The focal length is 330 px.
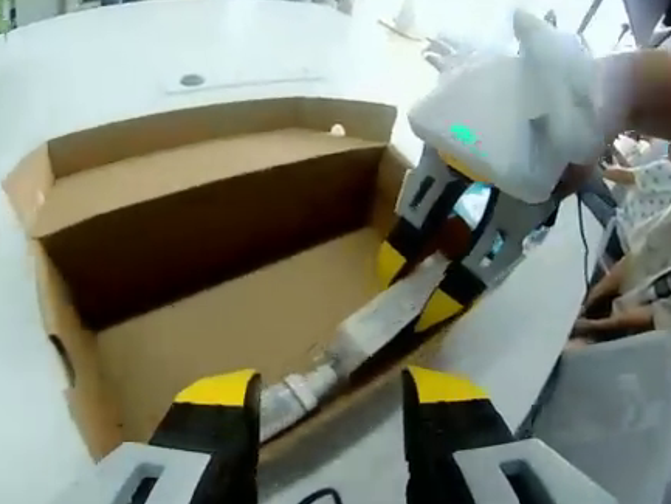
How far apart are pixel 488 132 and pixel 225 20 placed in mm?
777

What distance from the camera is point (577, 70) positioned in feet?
0.267

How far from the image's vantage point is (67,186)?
0.200m

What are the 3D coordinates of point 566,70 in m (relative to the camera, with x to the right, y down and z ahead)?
(0.085, -0.064, 0.084)

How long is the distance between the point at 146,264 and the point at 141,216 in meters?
0.045

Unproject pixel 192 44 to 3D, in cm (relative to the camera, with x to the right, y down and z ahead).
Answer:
(-27.3, -38.9, 48.6)

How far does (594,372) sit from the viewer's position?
26.0cm

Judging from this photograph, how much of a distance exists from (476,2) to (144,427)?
201.27 inches

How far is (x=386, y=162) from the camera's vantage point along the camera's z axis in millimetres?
289

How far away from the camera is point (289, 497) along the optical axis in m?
0.173

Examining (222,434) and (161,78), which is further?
(161,78)

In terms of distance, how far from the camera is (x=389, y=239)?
0.220m

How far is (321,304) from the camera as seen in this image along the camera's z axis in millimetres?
269

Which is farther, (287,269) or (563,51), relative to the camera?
(287,269)

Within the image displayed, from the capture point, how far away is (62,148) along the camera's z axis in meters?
0.214

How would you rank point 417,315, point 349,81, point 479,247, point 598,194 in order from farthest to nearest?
point 598,194 > point 349,81 > point 417,315 > point 479,247

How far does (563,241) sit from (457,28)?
2715 mm

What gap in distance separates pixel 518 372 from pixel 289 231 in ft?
0.897

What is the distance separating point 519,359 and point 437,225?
20.6cm

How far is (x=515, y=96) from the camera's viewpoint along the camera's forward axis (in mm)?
99

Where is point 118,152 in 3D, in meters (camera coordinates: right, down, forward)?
(-0.212, -0.093, 0.257)

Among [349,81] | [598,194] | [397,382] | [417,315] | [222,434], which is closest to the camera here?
[222,434]

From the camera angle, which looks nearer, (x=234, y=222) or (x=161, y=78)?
(x=234, y=222)
